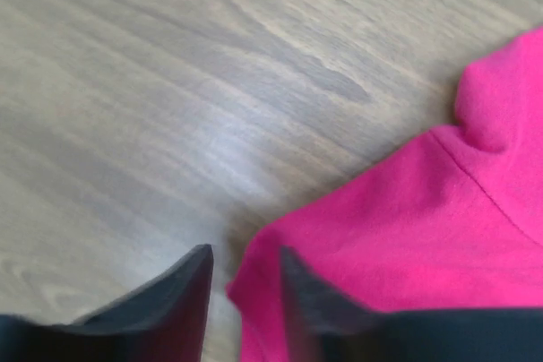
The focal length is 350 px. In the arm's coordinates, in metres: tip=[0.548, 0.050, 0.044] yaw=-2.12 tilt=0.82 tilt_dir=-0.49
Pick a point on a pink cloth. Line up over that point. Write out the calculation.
Pink cloth: at (436, 228)
Where the gripper would land: (247, 246)
Offset right in the picture ~ 0.081 m
Offset up in the picture ~ 0.009 m
Picture right, in the arm's axes = (cos(yaw), sin(yaw)) = (cos(-2.12), sin(-2.12)) = (-0.522, -0.853)
Picture up, in the arm's axes = (-sin(yaw), cos(yaw)) = (0.853, -0.522)
Move = offset right * picture right + offset up * picture up = 0.081 * (-0.522, -0.853) + 0.009 * (0.853, -0.522) = (-0.035, -0.074) m
Target = tip + move = (0.548, 0.050) + (-0.035, -0.074) = (0.513, -0.024) m
Length of the move = sqrt((-0.035)**2 + (-0.074)**2) = 0.082 m
Lined up before moving (within 0.02 m)? 0.082 >= 0.02, so no
